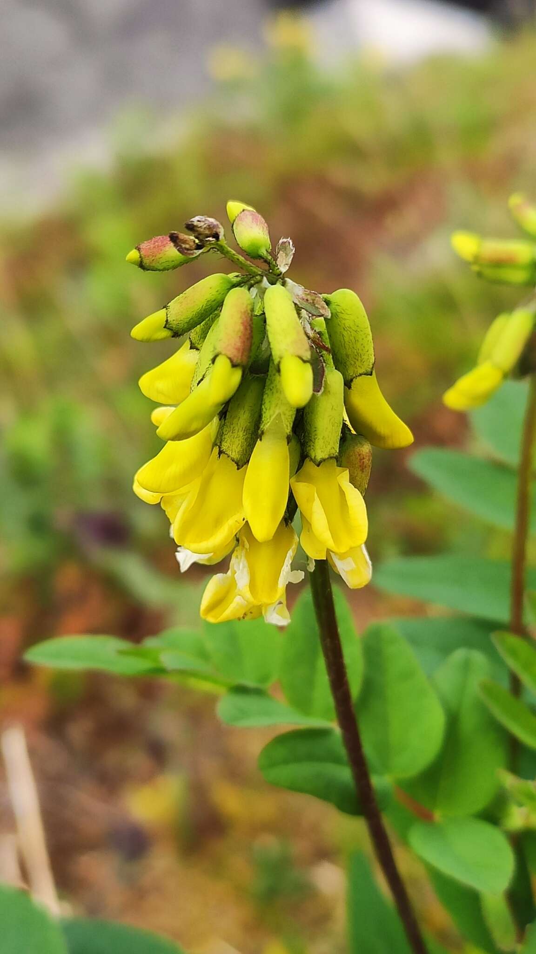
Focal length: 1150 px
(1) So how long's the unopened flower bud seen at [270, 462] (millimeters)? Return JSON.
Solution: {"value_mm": 17}
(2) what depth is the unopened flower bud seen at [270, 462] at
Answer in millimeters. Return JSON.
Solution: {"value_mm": 110}
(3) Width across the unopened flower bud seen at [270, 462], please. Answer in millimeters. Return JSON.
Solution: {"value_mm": 4}
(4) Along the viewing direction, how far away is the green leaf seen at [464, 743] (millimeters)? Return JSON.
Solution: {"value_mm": 142}
